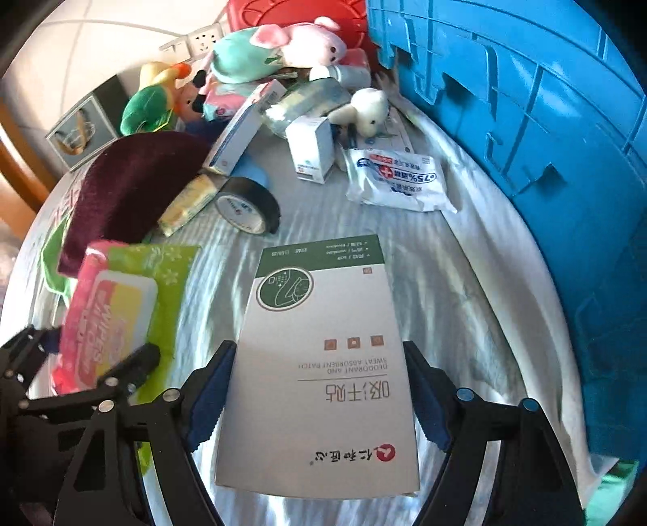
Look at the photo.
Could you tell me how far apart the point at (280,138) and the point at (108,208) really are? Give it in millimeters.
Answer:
about 229 millimeters
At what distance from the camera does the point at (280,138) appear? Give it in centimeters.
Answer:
about 29.1 centimeters
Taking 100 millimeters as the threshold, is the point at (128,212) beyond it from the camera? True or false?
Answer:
true
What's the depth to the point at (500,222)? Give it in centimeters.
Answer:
about 18.0 centimeters
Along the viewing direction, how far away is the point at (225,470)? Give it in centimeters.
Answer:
about 6.5 centimeters
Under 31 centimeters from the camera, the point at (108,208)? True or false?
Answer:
true
